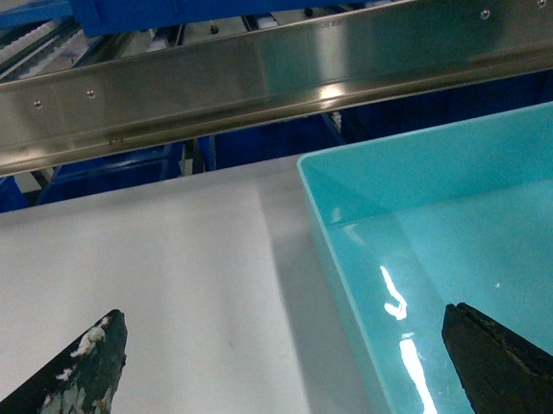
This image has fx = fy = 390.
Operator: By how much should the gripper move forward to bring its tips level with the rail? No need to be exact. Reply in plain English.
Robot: In the gripper's forward direction, the gap from the tips to the rail measures 37 cm.
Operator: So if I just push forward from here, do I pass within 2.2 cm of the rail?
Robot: No
